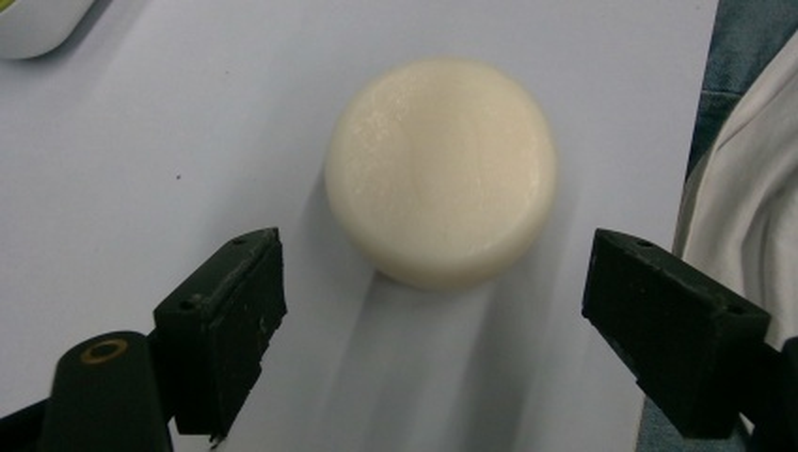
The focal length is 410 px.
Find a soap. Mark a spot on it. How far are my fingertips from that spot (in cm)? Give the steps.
Where the fingertips would meet: at (434, 253), depth ≈ 11.4 cm
Soap: at (441, 164), depth ≈ 10.9 cm
Ahead = object depth - fingertip depth = 10.9 - 11.4 = -0.5 cm
Right of the fingertips ≈ 0.2 cm
Down from the fingertips ≈ -2.4 cm
Straight-line distance = √(ahead² + right² + down²) = √((-0.5)² + 0.2² + (-2.4)²) = 2.5 cm
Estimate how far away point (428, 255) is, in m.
0.104
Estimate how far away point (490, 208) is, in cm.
10.5
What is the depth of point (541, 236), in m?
0.140
